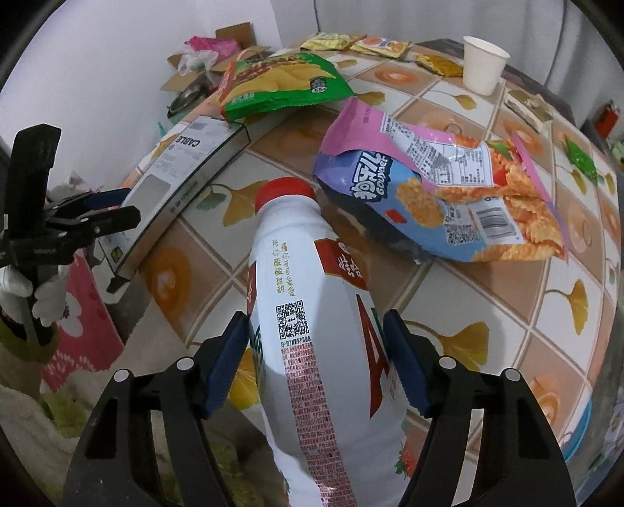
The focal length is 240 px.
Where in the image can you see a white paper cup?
(481,63)

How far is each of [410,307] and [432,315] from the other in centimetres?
1.7

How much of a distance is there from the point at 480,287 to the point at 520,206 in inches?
2.83

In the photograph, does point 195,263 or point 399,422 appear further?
point 195,263

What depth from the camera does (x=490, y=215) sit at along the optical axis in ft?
0.445

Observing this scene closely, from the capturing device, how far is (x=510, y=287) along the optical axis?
5.39 inches

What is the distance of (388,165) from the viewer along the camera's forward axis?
14.0 centimetres

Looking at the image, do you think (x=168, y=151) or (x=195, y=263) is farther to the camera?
(x=168, y=151)

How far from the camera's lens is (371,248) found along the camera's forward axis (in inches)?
6.48

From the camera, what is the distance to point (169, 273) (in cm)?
18.1

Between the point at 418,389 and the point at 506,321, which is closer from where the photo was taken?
the point at 418,389

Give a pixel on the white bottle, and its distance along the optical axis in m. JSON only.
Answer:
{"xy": [312, 332], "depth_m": 0.086}

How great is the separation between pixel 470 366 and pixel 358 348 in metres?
0.100

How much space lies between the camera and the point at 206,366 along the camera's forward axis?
0.072 m

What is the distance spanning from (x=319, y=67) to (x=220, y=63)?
0.935m

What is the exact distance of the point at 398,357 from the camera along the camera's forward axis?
0.088 m

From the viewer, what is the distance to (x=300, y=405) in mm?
73

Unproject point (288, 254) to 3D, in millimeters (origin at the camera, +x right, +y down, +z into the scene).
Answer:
(-13, -1, 102)

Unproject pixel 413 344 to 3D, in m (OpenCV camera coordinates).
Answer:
(0.036, 0.034, 0.083)
